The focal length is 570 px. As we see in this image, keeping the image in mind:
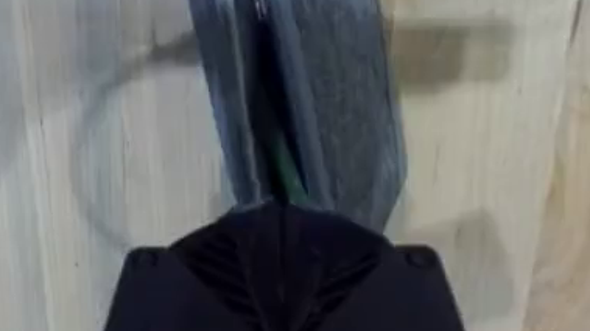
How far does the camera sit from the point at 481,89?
29.6 centimetres

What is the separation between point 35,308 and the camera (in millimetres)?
332

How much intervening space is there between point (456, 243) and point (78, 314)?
224 millimetres

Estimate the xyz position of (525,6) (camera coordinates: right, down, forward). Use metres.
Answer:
(0.113, -0.078, 0.285)

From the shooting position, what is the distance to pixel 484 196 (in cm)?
31.3

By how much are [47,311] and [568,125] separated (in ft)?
1.020

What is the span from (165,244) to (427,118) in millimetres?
160

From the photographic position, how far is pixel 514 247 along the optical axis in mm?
321

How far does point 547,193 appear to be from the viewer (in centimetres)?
31.2

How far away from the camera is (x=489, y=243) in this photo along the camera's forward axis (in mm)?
320

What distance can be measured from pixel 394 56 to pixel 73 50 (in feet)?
0.537

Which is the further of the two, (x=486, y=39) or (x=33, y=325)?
(x=33, y=325)

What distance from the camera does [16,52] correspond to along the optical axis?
0.290m

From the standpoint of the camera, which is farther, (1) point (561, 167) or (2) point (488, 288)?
(2) point (488, 288)

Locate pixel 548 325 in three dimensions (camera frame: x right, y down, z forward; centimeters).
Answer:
(14.8, 9.4, 33.5)

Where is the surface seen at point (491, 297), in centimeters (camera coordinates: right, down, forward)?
(11.3, 7.6, 33.0)

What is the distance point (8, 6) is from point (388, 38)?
0.191 m

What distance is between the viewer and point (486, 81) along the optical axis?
0.295m

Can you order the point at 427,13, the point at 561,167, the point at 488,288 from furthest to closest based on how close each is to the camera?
the point at 488,288 > the point at 561,167 > the point at 427,13

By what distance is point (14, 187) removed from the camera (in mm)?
311

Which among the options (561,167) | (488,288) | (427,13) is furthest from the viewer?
(488,288)

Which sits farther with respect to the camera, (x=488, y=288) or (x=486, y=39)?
(x=488, y=288)

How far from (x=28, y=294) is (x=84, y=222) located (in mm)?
60
